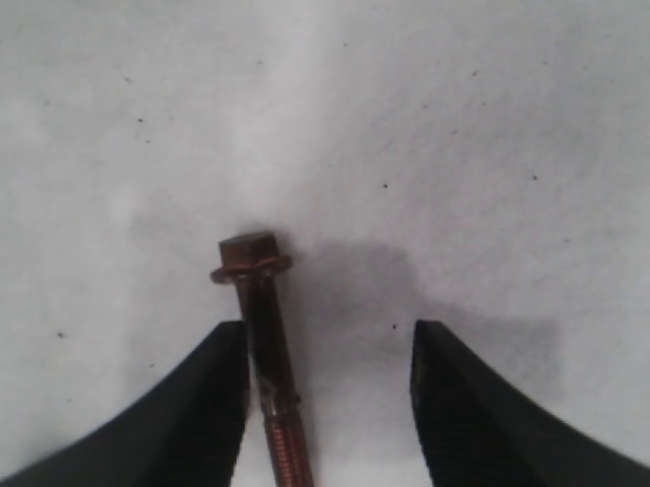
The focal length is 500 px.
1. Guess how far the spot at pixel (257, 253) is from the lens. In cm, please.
Seen from the camera, the spot at pixel (257, 253) lies at a depth of 13 centimeters.
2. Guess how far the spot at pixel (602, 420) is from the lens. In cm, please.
Seen from the camera, the spot at pixel (602, 420) lies at a depth of 14 centimeters.
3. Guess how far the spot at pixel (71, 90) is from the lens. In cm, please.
Seen from the camera, the spot at pixel (71, 90) lies at a depth of 14 centimeters.
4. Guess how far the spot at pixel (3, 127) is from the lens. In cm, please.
Seen from the camera, the spot at pixel (3, 127) lies at a depth of 14 centimeters.
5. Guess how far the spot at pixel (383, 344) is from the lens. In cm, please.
Seen from the camera, the spot at pixel (383, 344) lies at a depth of 14 centimeters.
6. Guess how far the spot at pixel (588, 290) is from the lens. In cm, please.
Seen from the camera, the spot at pixel (588, 290) lies at a depth of 13 centimeters.
